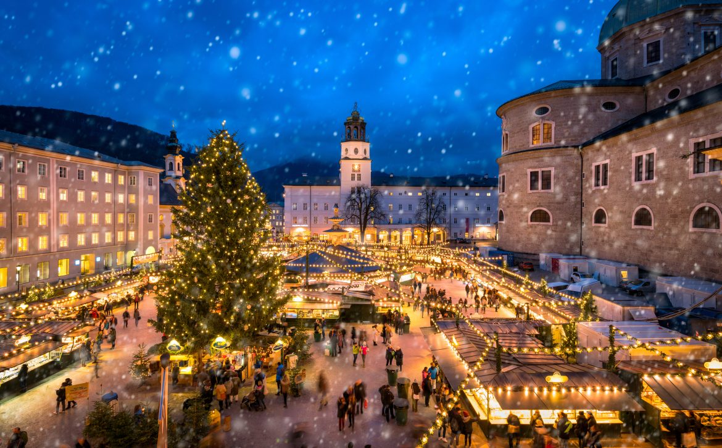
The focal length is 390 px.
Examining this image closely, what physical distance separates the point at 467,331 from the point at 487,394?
12.4 ft

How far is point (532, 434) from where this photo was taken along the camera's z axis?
31.7ft

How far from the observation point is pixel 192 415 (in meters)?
10.4

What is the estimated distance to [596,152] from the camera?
32.8 metres

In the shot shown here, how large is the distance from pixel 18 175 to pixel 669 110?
1858 inches

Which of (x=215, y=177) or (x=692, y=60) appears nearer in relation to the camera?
(x=215, y=177)

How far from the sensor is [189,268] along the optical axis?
543 inches

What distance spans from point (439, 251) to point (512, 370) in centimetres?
2605

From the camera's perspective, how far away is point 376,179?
246 ft

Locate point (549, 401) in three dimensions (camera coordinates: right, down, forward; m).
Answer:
(4.74, 4.45, 9.70)

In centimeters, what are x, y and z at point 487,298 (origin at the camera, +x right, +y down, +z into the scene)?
(828, 483, 2520)

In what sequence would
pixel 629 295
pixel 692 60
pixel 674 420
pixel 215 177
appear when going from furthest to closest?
pixel 692 60 → pixel 629 295 → pixel 215 177 → pixel 674 420

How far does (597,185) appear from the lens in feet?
107

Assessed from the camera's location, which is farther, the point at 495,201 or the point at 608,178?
the point at 495,201

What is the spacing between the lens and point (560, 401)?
9.68 metres

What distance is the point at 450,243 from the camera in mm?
60875

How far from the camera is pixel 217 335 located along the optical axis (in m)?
13.8

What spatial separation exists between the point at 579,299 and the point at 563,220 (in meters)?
19.3

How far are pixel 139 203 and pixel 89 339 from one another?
30.8 metres

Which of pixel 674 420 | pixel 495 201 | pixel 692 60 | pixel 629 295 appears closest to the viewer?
pixel 674 420

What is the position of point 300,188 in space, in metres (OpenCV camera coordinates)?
(-10.73, -6.27, 68.81)

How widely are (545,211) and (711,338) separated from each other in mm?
25936

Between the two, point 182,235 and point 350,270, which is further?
point 350,270
